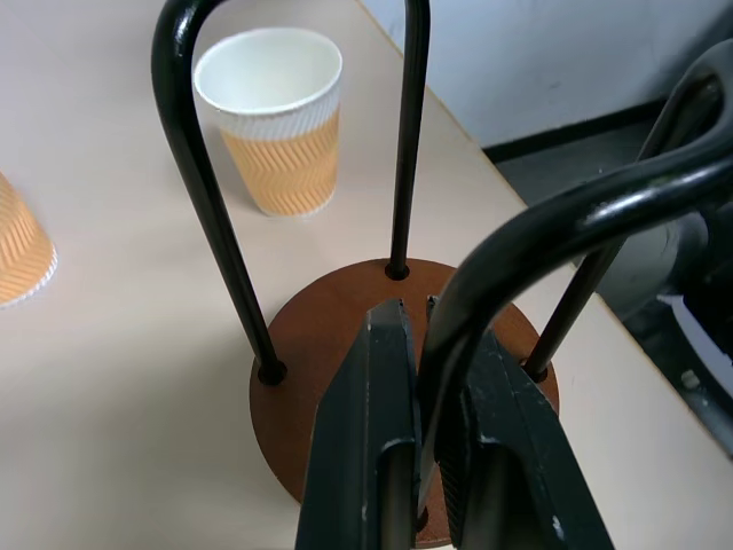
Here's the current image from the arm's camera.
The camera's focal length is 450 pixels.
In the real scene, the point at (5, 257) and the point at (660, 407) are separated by 13.1 inches, point to point.
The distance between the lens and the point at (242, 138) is 8.7 inches.
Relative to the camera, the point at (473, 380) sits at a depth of 2.7 inches.
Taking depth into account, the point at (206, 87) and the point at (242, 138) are 1.3 inches apart.
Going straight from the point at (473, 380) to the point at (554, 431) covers 0.5 inches.
